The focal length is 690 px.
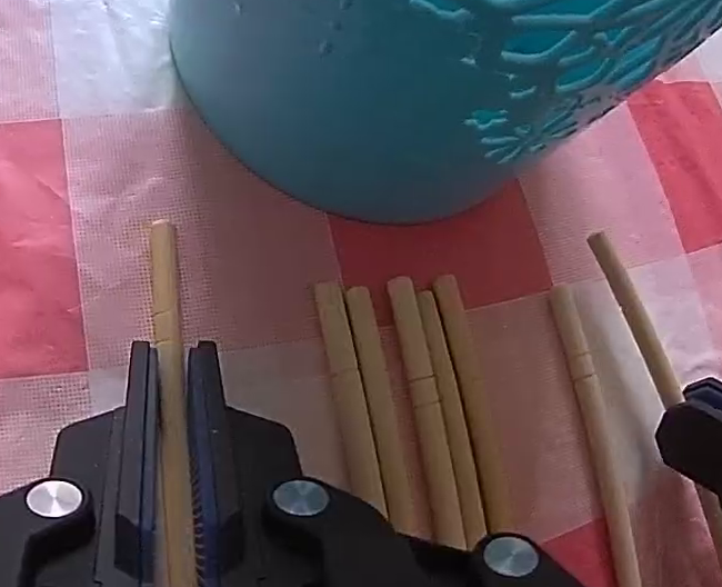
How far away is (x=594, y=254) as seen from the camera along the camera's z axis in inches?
6.83

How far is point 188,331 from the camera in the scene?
5.13 inches

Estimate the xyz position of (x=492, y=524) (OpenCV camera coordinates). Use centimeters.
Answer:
(3.1, 4.9, 14.2)

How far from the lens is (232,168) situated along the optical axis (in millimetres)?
144

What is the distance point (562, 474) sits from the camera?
0.499 ft

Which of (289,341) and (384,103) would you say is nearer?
(384,103)

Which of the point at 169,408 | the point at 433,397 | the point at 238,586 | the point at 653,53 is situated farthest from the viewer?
the point at 433,397

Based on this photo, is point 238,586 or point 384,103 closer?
point 238,586

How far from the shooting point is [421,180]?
0.133 metres

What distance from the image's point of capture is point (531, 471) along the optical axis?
149 mm

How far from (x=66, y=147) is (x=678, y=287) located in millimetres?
164

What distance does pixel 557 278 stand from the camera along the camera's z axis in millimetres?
167

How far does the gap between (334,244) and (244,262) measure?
0.021m

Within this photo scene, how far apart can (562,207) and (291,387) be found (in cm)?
8.7

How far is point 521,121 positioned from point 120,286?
0.080 meters

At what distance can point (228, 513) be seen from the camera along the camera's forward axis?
0.081m

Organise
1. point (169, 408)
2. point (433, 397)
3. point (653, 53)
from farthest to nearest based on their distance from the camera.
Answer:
point (433, 397), point (169, 408), point (653, 53)

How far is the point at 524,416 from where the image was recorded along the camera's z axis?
15.3cm

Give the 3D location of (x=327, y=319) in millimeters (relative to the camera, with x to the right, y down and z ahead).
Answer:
(-7, 5, 141)

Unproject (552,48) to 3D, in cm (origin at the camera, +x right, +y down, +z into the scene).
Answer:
(2.8, -3.2, 8.7)

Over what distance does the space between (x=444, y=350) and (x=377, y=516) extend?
67 mm

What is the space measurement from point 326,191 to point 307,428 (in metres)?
0.048

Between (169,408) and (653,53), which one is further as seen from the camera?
(169,408)
